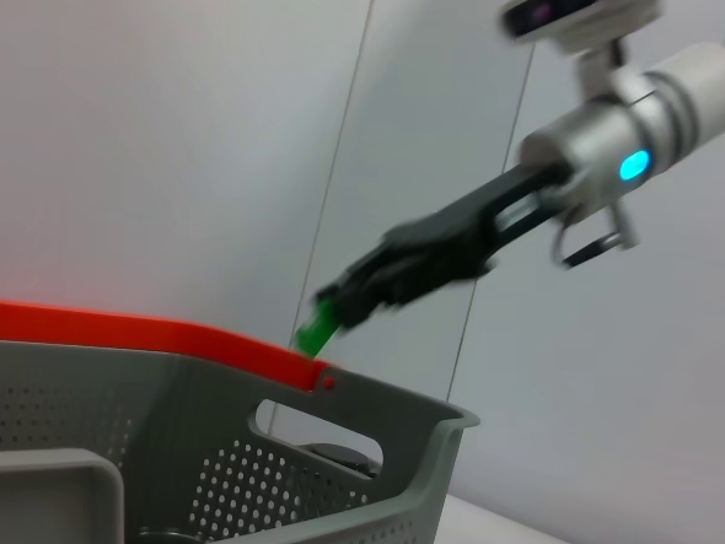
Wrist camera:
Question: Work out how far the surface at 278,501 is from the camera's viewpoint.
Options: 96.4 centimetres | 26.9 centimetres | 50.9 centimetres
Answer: 50.9 centimetres

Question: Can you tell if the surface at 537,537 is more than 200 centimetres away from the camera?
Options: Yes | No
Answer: No

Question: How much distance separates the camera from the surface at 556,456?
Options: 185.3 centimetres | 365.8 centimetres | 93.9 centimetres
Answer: 93.9 centimetres

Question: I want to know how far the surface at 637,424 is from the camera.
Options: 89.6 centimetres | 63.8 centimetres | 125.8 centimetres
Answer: 89.6 centimetres

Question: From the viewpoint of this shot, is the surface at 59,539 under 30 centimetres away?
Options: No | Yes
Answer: Yes

